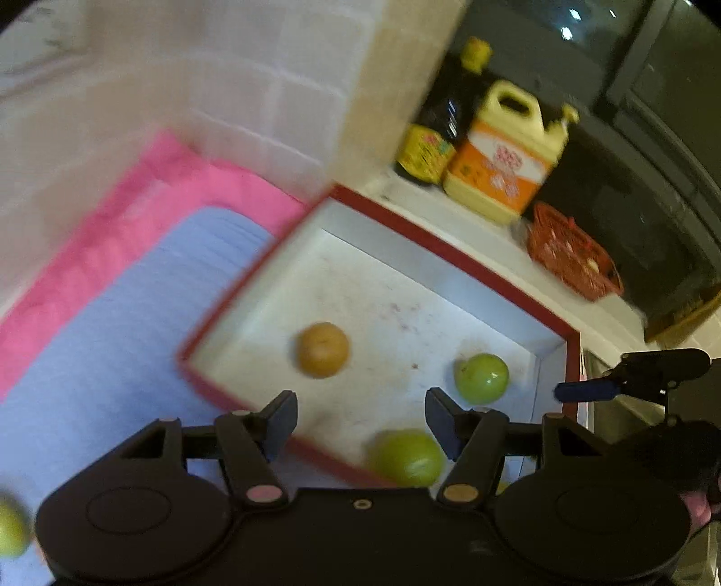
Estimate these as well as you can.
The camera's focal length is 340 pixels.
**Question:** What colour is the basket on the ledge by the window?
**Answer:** The basket is reddish-orange.

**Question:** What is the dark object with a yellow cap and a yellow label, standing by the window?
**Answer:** A bottle

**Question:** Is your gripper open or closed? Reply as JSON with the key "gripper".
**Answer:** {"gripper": "open"}

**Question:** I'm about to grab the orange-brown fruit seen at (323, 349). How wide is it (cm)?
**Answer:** 4.4

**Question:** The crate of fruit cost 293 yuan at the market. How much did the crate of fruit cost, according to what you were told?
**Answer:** 293 yuan

